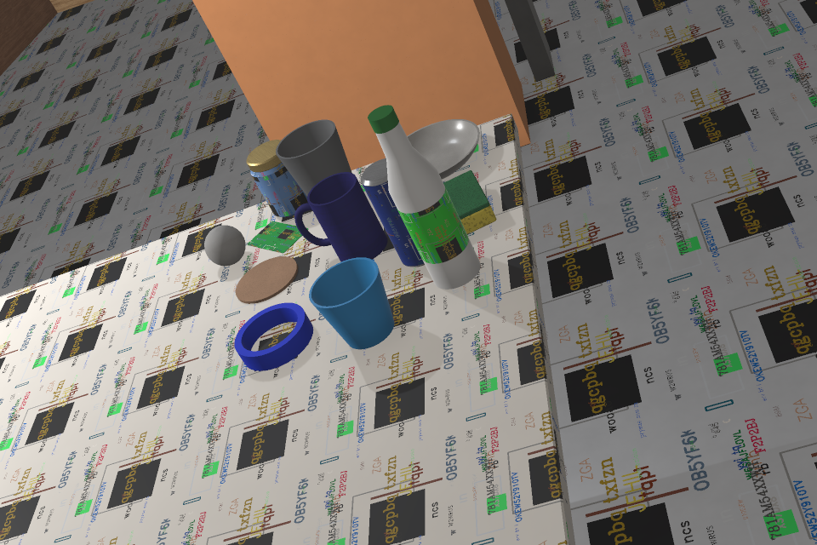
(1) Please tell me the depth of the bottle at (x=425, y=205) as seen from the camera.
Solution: 1.28 m from the camera.
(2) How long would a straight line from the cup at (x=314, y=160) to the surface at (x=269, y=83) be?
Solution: Looks like 1.20 m.
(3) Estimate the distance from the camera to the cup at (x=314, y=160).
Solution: Around 1.53 m.
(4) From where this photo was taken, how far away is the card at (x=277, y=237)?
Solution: It's roughly 1.61 m from the lens.
